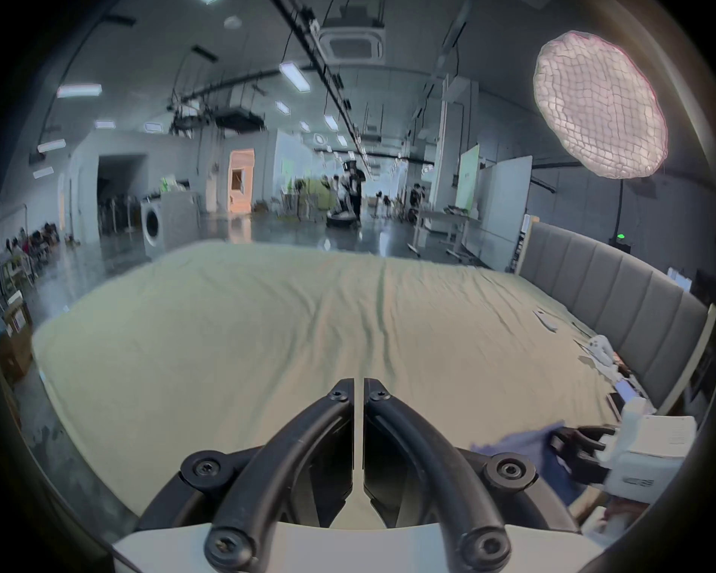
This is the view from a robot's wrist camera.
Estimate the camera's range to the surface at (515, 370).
The depth is 36.2 cm.
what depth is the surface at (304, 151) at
The surface at (304, 151) sits about 642.7 cm away.
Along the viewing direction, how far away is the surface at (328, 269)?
Roughly 78.4 cm from the viewpoint.
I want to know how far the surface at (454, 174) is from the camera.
Around 491.8 cm.
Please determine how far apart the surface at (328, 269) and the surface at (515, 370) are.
It comes to 66.3 cm.
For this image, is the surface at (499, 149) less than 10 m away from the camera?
yes
